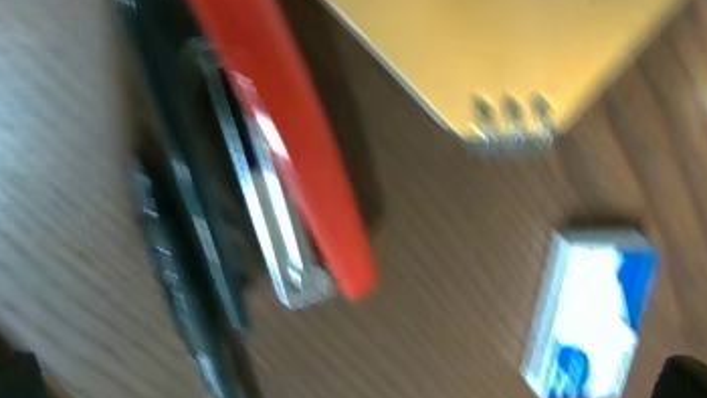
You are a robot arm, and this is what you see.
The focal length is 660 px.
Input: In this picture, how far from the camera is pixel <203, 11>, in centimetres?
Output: The distance between the lens and pixel <203, 11> is 13.4 cm.
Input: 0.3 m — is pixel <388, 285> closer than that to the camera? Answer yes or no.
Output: Yes
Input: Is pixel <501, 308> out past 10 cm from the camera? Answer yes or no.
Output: Yes
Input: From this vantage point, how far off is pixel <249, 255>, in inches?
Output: Measured from the camera, pixel <249, 255> is 7.0 in away.
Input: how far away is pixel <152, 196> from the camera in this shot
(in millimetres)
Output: Relative to the camera, pixel <152, 196> sits at a depth of 158 mm.
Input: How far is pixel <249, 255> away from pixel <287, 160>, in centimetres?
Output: From pixel <249, 255> to pixel <287, 160> it is 3.8 cm.
